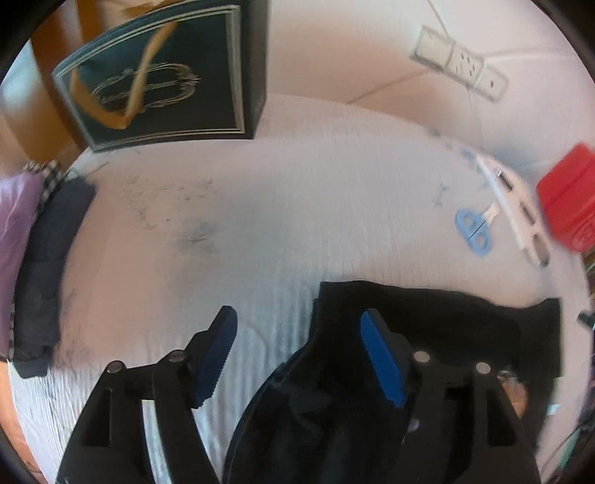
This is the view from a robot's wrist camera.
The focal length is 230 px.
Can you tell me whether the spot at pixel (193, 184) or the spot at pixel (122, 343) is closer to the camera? The closer one is the spot at pixel (122, 343).
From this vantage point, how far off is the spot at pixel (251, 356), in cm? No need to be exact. About 16 centimetres.
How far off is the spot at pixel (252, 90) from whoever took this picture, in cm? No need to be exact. I'd estimate 21 centimetres.
